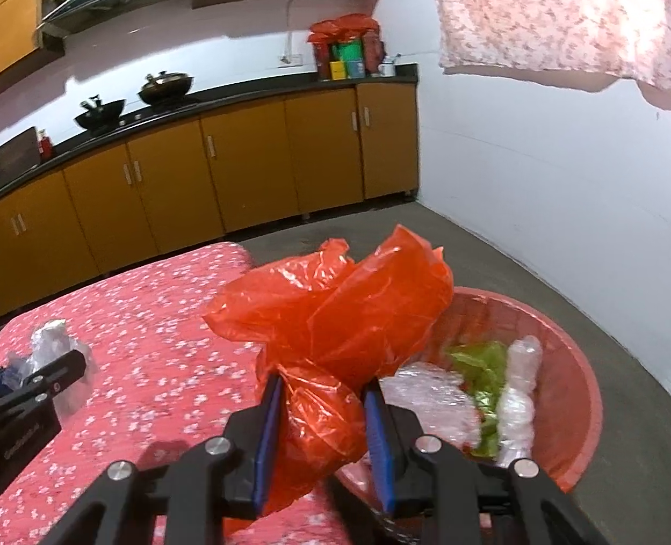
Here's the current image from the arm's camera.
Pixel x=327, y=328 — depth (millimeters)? 103 millimeters
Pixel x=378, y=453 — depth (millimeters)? 76 millimeters
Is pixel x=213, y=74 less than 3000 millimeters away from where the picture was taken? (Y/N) Y
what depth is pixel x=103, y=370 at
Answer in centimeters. 29.9 centimeters
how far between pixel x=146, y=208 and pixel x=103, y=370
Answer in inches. 55.0 inches
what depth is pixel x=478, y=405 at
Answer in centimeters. 34.6 centimeters
